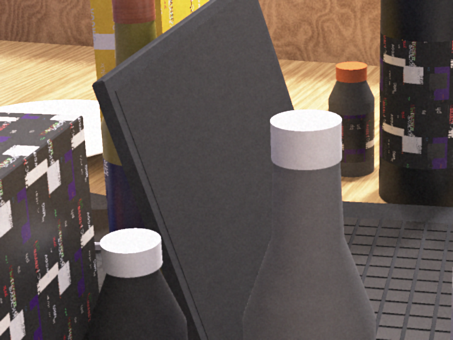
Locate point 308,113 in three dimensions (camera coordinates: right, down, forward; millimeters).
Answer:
(35, -24, 450)

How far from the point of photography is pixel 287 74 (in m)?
1.412

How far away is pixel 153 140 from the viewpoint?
0.626 metres

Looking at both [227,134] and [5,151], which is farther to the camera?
[227,134]

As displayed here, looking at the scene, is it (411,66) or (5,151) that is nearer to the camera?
(5,151)

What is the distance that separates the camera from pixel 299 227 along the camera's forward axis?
44.3 centimetres

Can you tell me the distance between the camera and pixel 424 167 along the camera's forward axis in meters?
0.930

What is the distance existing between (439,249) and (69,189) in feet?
1.350

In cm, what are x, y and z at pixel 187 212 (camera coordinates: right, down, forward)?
(-2.4, 2.6, 64.9)

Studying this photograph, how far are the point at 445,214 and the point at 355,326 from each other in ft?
1.545

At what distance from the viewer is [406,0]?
887 millimetres

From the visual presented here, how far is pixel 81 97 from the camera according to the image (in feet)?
4.419

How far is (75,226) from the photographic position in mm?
519

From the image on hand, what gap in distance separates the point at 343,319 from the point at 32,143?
162mm

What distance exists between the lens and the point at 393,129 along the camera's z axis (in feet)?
3.067

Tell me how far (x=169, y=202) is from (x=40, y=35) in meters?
1.080

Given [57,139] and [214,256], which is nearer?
[57,139]

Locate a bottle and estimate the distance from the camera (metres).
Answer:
[354,117], 1.012 metres
